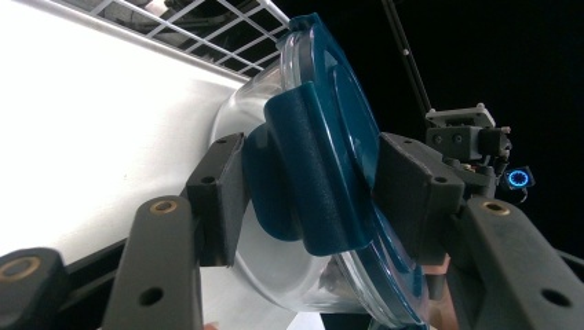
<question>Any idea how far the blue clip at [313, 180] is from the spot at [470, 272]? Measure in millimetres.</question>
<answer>48 millimeters</answer>
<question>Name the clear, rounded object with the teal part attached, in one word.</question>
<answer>Container</answer>
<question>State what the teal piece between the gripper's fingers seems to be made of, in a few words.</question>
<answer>Smooth, glossy plastic</answer>
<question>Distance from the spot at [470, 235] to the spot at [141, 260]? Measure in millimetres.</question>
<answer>66 millimeters</answer>
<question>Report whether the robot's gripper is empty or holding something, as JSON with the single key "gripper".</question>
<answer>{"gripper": "holding something"}</answer>
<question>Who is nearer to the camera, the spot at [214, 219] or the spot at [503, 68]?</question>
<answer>the spot at [214, 219]</answer>
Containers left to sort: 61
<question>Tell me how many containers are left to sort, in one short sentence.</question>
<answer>There are 61 containers left to sort.</answer>
